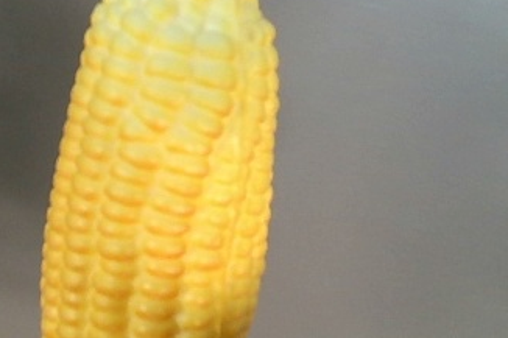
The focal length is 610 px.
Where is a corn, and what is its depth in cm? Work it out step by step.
Location: (158, 218)
Edges: (58, 157), (271, 174)
Size in the image = √((271 - 58)² + (174 - 157)²) = 214 px
Actual size ≈ 4.2 cm
Distance from the camera = focal length × actual size / size in the image = 610 × 4.2 / 214 = 12.0 cm
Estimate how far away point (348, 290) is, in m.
0.365
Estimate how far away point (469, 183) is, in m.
0.332
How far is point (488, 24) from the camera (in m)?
0.300
